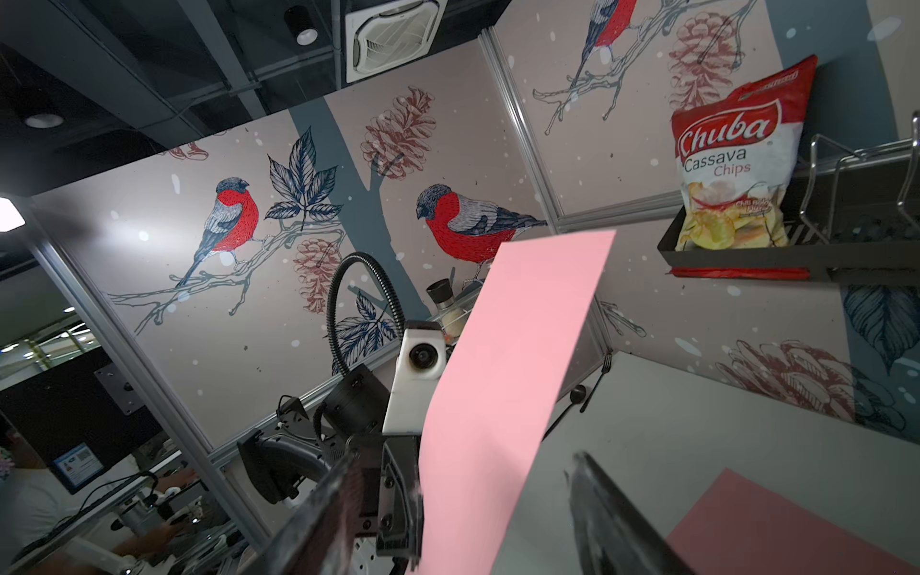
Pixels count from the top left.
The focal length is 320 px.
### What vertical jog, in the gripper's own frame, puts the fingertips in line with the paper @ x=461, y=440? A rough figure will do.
It's 0.04 m down.

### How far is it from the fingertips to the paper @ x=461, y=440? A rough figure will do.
About 0.06 m from the paper @ x=461, y=440.

